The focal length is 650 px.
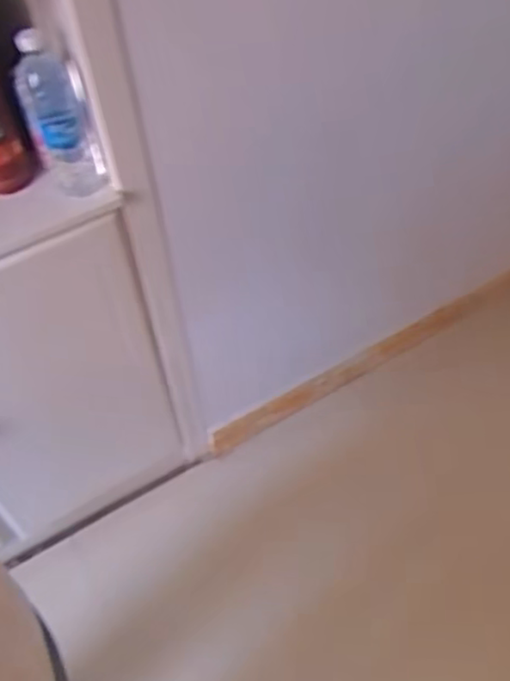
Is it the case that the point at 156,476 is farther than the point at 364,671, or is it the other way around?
the point at 156,476

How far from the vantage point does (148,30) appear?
95.7 centimetres

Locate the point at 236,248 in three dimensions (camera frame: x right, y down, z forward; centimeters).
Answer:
(-3.9, -18.9, 136.4)

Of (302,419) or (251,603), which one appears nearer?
(251,603)

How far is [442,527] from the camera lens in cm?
138.3

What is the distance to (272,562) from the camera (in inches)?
56.60

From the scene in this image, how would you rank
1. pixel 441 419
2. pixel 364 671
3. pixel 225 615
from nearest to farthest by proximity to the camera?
pixel 364 671, pixel 225 615, pixel 441 419

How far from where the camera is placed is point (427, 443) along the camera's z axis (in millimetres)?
1503

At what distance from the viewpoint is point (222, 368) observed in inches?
57.45

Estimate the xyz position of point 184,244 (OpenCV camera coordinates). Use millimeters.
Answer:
(-144, -194, 1349)

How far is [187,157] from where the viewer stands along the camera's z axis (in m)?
1.218

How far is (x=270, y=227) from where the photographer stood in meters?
1.354

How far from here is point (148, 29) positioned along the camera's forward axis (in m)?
0.957

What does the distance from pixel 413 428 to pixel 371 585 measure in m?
0.386

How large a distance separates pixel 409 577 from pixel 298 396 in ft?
1.575

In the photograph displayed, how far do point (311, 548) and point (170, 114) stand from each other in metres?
0.947

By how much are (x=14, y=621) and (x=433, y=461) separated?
4.058 feet

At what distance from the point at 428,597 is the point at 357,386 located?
1.815 ft

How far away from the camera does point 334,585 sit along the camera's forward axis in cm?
138.1

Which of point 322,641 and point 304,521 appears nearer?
point 322,641

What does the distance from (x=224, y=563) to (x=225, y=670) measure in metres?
0.233

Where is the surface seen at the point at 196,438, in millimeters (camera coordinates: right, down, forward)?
(-133, 225, 1465)

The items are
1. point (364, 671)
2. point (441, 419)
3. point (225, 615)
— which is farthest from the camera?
point (441, 419)
